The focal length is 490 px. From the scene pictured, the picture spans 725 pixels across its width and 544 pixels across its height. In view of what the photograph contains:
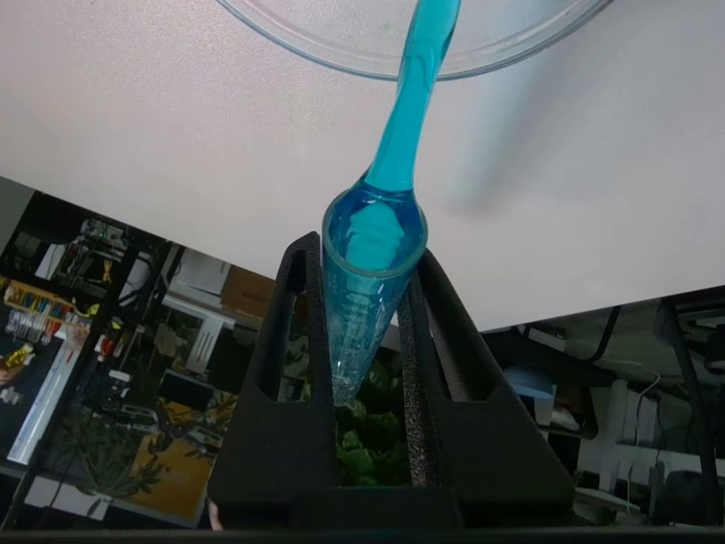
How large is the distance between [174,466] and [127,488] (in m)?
0.29

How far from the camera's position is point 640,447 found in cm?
284.7

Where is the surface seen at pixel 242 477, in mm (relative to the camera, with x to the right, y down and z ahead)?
(-17, 30, 70)

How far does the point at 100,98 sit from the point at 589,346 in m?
2.35

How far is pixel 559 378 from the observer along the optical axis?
1893 mm

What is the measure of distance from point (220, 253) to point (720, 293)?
1.220ft

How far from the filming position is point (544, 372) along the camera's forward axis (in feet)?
6.25

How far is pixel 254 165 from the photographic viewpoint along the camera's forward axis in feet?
0.87

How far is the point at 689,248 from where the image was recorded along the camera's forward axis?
0.22 meters

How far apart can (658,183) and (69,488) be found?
11.117ft

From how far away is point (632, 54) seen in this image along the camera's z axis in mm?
138

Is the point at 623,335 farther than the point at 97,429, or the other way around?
the point at 97,429

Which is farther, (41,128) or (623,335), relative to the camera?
(623,335)

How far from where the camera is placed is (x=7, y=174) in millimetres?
418

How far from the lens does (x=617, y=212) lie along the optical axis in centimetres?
21.0

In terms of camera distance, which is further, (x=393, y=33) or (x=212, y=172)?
(x=212, y=172)

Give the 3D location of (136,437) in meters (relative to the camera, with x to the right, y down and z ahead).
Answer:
(-1.386, 1.012, 2.865)

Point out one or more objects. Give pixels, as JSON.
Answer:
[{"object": "cyan-blue stream", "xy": [405, 113]}, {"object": "beaker", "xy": [307, 53]}]
